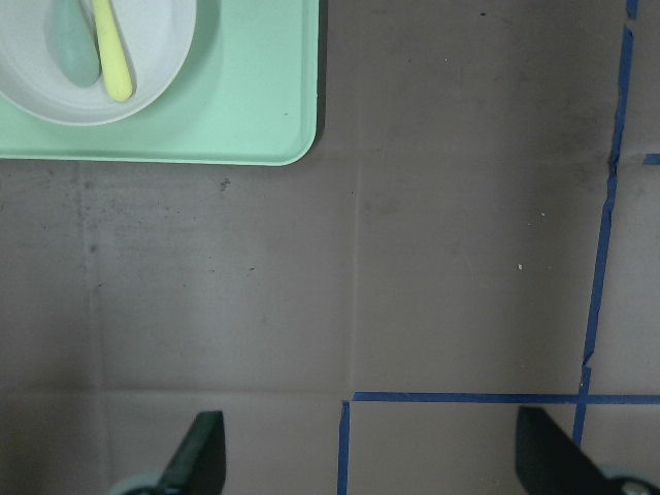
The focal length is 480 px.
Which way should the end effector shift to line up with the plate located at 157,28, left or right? Left.
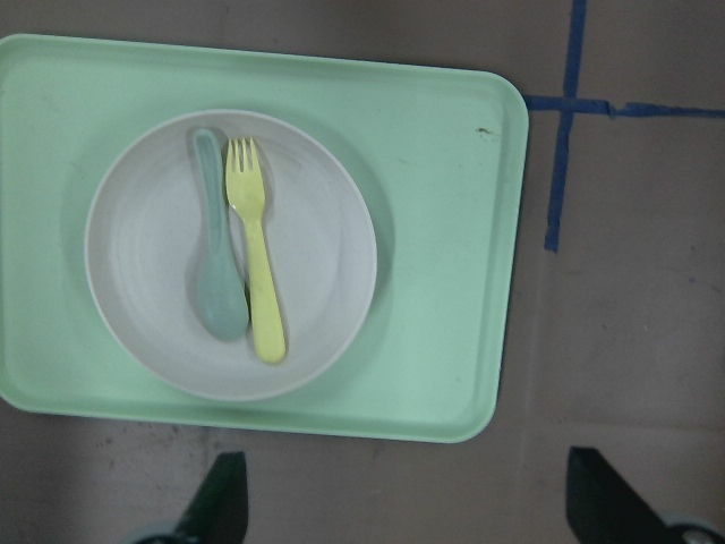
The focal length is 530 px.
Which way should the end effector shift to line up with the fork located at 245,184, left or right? Left.
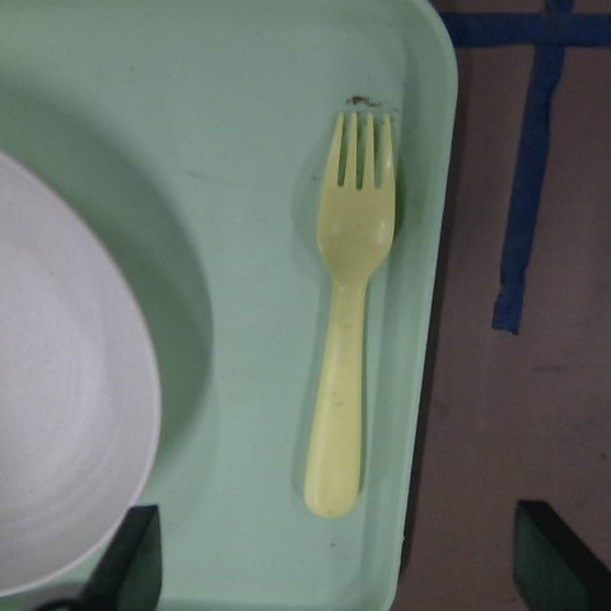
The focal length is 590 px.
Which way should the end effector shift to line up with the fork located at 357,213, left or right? Right.
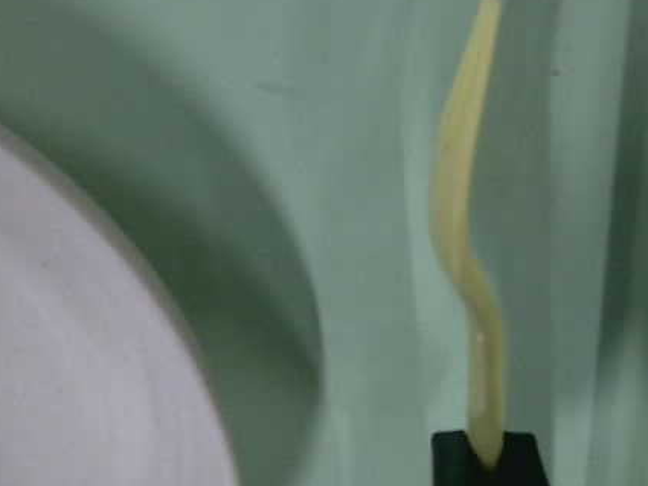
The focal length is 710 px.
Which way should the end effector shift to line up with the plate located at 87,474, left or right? Left.
